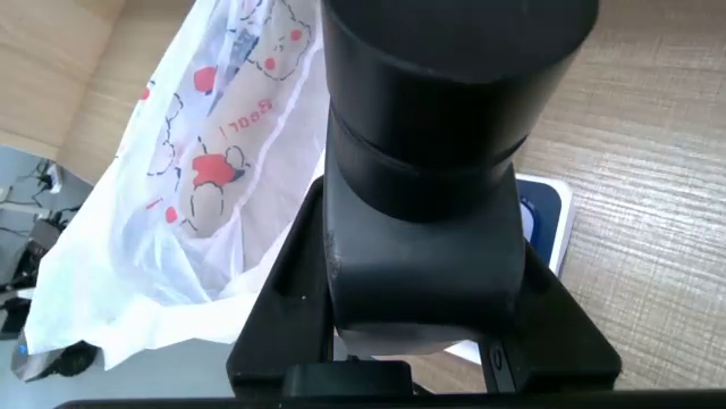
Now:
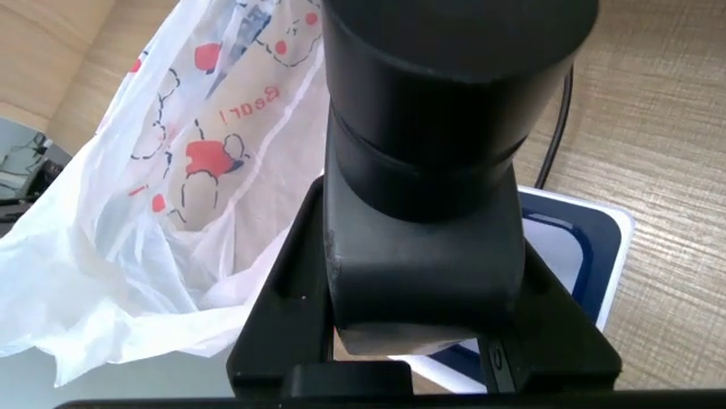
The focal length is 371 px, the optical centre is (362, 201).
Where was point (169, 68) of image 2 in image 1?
[173, 93]
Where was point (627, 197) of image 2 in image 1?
[580, 171]
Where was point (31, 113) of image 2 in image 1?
[41, 142]
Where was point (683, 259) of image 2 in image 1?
[628, 220]
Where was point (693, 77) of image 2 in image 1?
[627, 63]
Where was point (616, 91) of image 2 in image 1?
[565, 80]
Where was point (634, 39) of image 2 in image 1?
hidden
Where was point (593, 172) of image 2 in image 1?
[550, 152]
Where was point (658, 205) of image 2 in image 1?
[605, 175]
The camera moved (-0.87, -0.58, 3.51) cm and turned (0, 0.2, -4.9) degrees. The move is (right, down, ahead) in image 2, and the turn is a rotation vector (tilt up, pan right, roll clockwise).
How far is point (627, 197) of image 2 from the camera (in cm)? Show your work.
Same point in image 1: (580, 171)
Lens distortion: small
With the camera's turn undone = (580, 171) rotated by (0, -0.2, 4.9) degrees = (580, 190)
Parallax in x = 580 - 627 = -47 px
Pixels from centre = 580 - 362 = 218 px
Depth = (focal length * move right - pixels from centre * move ahead) / parallax = (371 * (-0.87) - 218 * 3.51) / (-47) = (-322.77 - 765.18) / (-47) = -1087.95 / (-47) = 23.1 cm
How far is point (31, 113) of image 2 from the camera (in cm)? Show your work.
Same point in image 1: (41, 142)
Lens distortion: small
With the camera's turn undone = (41, 142) rotated by (0, -0.2, 4.9) degrees = (45, 114)
Parallax in x = 45 - 31 = 14 px
Pixels from centre = 45 - 362 = -317 px
Depth = (focal length * move right - pixels from centre * move ahead) / parallax = (371 * (-0.87) - (-317) * 3.51) / 14 = (-322.77 - (-1112.67)) / 14 = 789.9 / 14 = 56.4 cm
